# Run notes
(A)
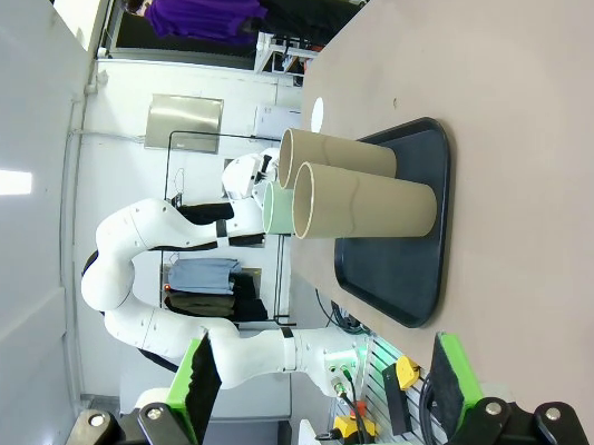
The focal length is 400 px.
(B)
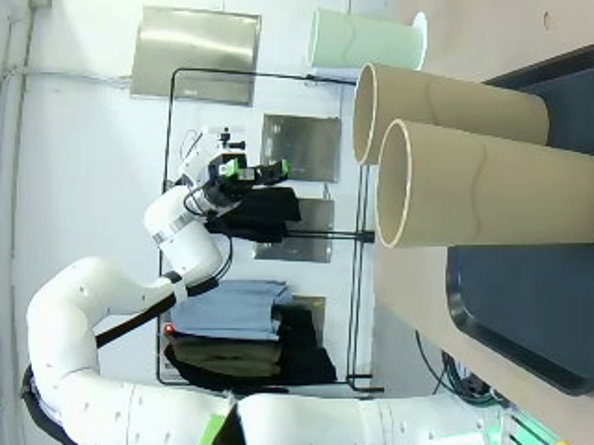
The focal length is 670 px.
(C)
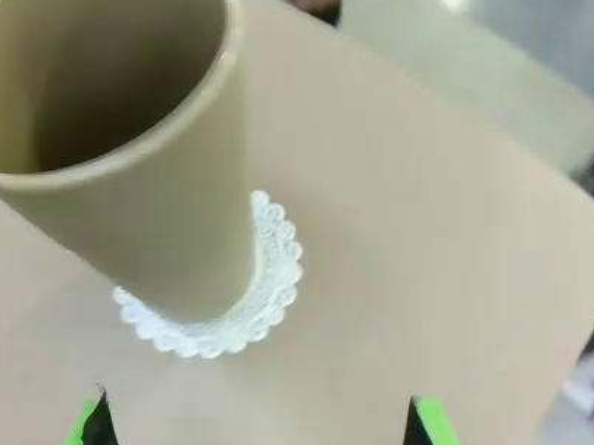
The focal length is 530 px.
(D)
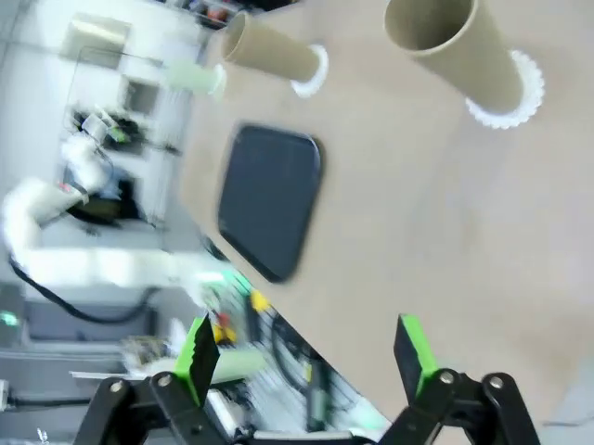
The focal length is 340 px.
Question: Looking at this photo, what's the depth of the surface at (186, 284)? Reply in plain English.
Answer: I'd say 1.03 m.

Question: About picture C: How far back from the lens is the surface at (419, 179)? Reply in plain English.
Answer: 0.28 m, roughly.

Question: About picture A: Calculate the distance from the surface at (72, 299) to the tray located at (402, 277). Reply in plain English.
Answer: They're about 4.22 m apart.

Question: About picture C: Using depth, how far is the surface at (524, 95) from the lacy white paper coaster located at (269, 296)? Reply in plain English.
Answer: Looks like 1.41 m.

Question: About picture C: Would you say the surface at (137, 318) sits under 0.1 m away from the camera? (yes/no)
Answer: No

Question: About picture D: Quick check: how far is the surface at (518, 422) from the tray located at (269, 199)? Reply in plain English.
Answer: roughly 0.60 m

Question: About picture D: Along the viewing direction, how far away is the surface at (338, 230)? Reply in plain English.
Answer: Around 0.49 m.

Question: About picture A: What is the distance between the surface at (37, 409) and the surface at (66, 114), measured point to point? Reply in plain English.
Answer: It comes to 2.78 m.

